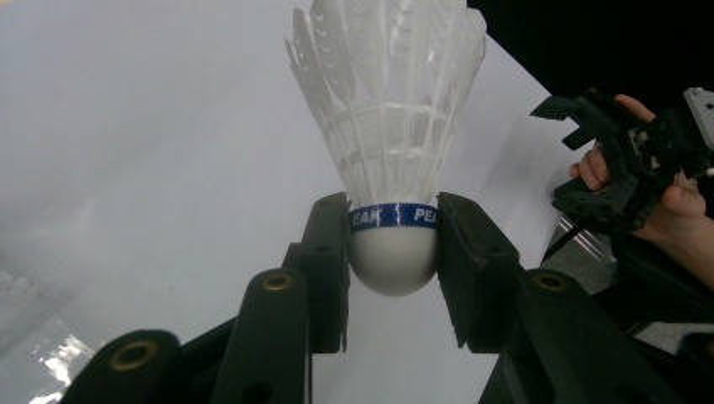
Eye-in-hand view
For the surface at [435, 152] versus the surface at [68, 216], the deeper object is the surface at [68, 216].
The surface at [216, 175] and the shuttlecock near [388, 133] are 23.7 centimeters apart.
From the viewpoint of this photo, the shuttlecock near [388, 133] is 9.2 centimeters away.
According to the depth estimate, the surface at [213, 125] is 30.8 centimeters from the camera.
